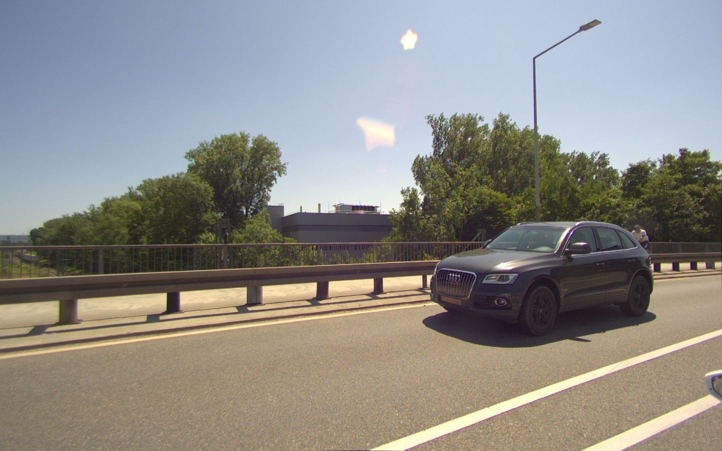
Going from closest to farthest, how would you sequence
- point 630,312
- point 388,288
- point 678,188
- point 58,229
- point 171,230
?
point 630,312, point 388,288, point 678,188, point 58,229, point 171,230

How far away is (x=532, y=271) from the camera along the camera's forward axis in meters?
5.32

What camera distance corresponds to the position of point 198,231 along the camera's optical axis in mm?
74754

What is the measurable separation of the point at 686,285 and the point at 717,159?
1256 inches

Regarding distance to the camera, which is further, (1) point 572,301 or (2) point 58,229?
(2) point 58,229

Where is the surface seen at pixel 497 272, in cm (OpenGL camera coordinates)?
(200, -63, -553)

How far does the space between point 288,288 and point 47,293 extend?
4142 millimetres

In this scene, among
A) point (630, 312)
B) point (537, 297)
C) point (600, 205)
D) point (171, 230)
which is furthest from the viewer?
point (171, 230)

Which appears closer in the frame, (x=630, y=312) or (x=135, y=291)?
(x=135, y=291)

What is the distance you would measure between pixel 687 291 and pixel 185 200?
82180mm

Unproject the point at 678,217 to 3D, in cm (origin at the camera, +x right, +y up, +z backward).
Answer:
(2393, 79, -2815)

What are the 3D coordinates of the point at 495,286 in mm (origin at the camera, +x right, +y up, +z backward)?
(1925, -821, -5422)

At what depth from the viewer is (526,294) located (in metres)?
5.31

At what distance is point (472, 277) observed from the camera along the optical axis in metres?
5.80

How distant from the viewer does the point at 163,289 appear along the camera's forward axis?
19.0 ft

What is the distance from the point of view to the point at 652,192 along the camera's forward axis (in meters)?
29.0

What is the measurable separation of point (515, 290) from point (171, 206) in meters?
82.2

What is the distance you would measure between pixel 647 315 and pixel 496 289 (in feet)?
10.3

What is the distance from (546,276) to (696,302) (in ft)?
14.8

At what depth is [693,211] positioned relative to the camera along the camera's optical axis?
92.0 feet

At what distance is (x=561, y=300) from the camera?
5645 mm

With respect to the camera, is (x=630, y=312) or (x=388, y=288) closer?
(x=630, y=312)

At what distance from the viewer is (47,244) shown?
723 centimetres
